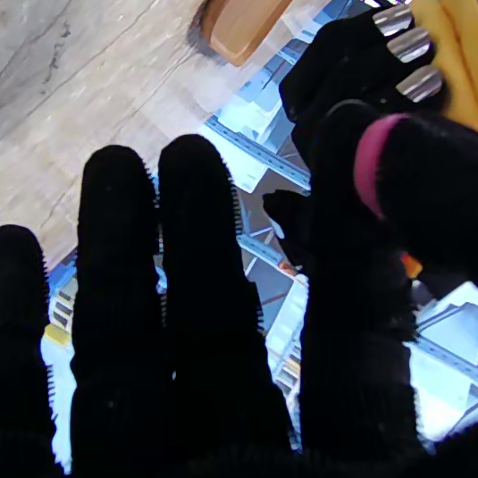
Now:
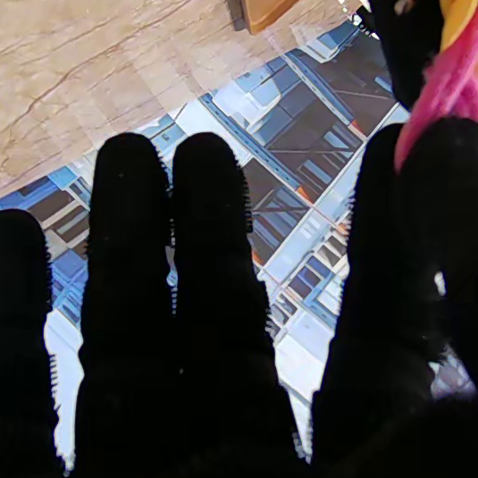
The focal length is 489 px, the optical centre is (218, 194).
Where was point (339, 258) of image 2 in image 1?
hidden
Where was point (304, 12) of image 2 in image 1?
[288, 15]
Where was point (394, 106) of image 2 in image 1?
hidden
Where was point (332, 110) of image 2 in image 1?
hidden
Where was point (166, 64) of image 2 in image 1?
[163, 121]
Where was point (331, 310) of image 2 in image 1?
hidden
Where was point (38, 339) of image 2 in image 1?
on the gripper
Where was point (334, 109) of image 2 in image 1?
hidden
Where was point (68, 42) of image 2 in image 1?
[68, 160]
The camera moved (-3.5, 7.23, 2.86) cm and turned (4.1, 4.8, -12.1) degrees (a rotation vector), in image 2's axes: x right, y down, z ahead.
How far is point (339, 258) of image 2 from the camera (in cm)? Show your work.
Match in image 1: hidden, so can't triangulate
Estimated depth ≈ 64.8 cm
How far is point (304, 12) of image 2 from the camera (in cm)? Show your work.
Match in image 1: (288, 15)
Lens distortion: small
Without the rotation = (288, 15) rotated by (-4.1, -4.8, 12.1) degrees = (277, 69)
Parallax in y = 69 - 12 = 57 px
Pixels from centre = 69 - 194 = -125 px
Depth = (focal length · move down - pixels from centre · move ahead) / parallax = (489 · 7.23 - (-125) · 2.86) / 57 = (3535.47 - (-357.5)) / 57 = 3892.97 / 57 = 68.3 cm
